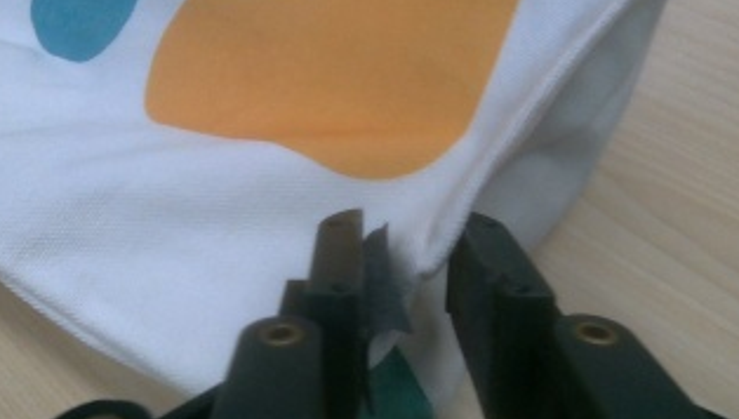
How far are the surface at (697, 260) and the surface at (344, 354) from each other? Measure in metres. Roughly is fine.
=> 0.13 metres
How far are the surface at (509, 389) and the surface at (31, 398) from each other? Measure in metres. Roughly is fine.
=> 0.15 metres
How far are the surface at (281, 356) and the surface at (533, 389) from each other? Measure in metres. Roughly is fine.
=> 0.04 metres
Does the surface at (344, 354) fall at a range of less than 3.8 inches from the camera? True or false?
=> true
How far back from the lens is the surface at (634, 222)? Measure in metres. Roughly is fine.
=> 0.16 metres
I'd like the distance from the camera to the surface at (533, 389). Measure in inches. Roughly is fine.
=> 3 inches
